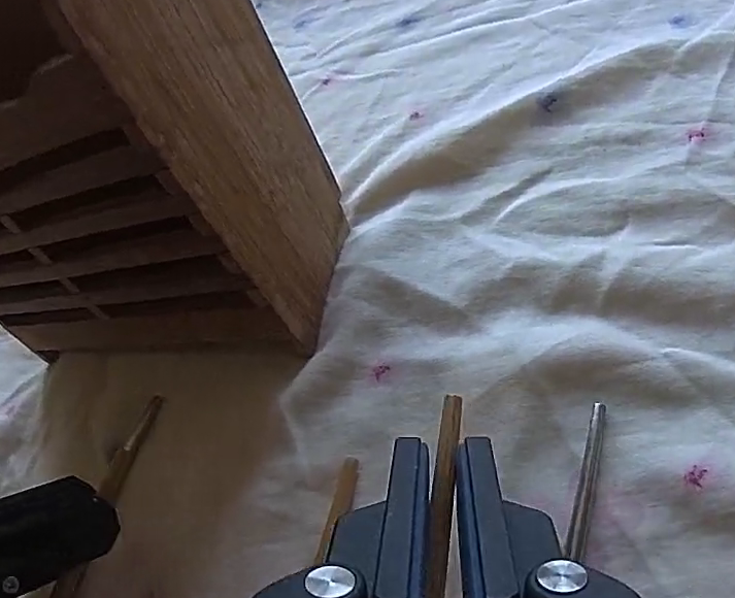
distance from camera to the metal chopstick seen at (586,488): 14.0cm.
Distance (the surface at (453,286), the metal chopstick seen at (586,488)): 7.7cm.
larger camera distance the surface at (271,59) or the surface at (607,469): The surface at (271,59).
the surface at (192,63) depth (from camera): 14.8cm.
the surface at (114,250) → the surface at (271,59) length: 7.4cm.
